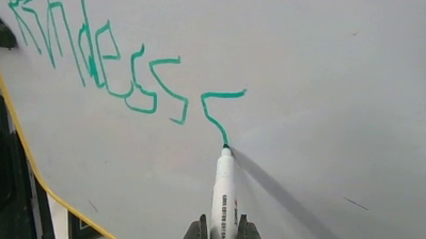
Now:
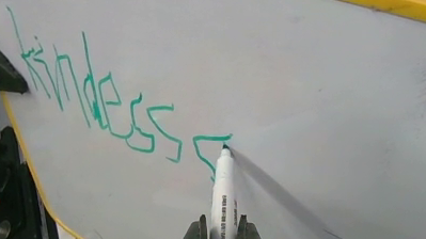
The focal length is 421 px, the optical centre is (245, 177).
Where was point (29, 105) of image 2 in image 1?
[17, 62]
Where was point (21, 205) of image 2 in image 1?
[11, 176]
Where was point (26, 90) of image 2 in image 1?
[14, 44]
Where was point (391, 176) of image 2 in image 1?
out of view
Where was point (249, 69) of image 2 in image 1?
[271, 12]
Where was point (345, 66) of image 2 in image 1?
[388, 4]
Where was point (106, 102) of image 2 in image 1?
[103, 57]
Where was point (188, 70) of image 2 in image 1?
[199, 15]
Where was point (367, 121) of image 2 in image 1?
[409, 70]
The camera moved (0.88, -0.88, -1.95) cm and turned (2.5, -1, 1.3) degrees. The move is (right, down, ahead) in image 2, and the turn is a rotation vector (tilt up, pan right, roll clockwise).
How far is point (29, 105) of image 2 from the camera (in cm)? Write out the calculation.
Same point in image 1: (17, 62)
Lens distortion: small
With the camera's turn undone = (17, 62) rotated by (-2.5, 1, -1.3) degrees = (26, 87)
Shift in y = 87 - 105 = -18 px
Pixels from centre = 87 - 177 = -90 px
Depth = (focal length × move down - pixels from centre × move ahead) / shift = (421 × (-0.88) - (-90) × (-1.95)) / (-18) = (-370.48 - 175.5) / (-18) = -545.98 / (-18) = 30.3 cm
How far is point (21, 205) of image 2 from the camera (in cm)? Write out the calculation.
Same point in image 1: (11, 176)
Lens distortion: small
With the camera's turn undone = (11, 176) rotated by (-2.5, 1, -1.3) degrees = (21, 199)
Shift in y = 199 - 205 = -6 px, too small to triangulate
Depth ≈ 56.4 cm
